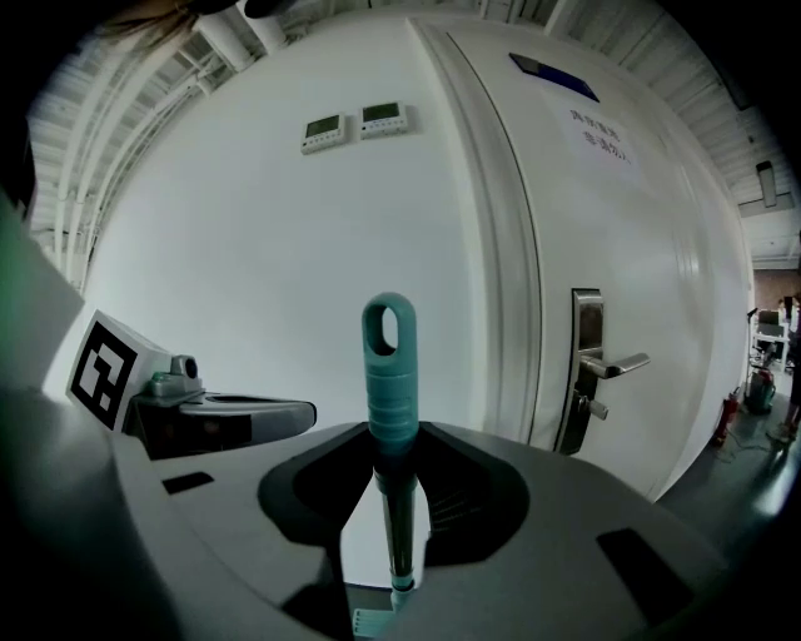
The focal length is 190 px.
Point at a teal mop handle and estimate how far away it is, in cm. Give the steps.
Position in the image: (391, 368)
Edges: (365, 378), (417, 377)
Size in the image = sqrt((417 - 365)^2 + (378 - 377)^2) = 52 px
Real size ≈ 2.5 cm
Depth = focal length * real size / size in the image = 190 * 2.5 / 52 = 9.1 cm
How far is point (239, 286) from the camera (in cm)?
30.1
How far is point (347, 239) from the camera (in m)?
0.284
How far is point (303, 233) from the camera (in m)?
0.288
